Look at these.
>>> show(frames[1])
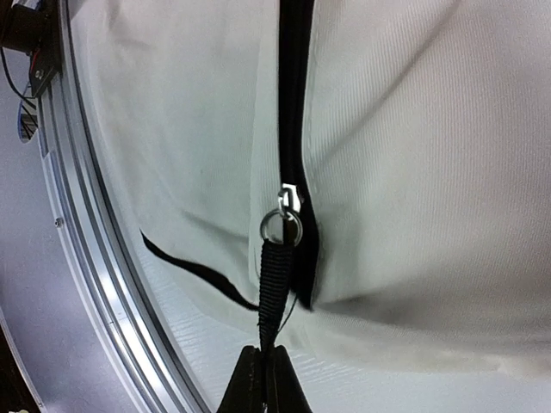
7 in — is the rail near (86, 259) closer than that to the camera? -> no
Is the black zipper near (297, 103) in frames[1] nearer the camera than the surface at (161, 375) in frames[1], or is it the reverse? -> black zipper near (297, 103) in frames[1]
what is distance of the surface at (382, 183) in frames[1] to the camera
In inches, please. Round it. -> 6
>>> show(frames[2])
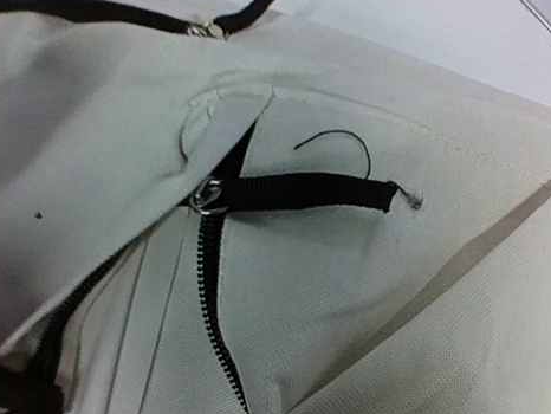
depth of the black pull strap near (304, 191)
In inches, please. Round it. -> 6
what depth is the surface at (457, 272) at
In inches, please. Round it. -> 6
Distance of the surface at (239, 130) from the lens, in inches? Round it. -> 7
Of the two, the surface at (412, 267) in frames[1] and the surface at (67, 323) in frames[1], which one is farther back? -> surface at (67, 323) in frames[1]
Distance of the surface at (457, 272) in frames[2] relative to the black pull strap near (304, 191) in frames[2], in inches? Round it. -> 3
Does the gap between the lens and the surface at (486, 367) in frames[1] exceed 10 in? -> no
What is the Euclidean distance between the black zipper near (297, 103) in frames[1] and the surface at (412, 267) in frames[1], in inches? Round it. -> 4
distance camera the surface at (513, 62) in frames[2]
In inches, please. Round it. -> 11
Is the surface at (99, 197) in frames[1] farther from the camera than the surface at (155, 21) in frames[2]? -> yes
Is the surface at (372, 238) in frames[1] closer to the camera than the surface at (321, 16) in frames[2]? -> yes
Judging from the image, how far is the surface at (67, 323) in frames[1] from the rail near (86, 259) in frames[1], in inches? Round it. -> 5
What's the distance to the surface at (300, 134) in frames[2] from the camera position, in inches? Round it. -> 7
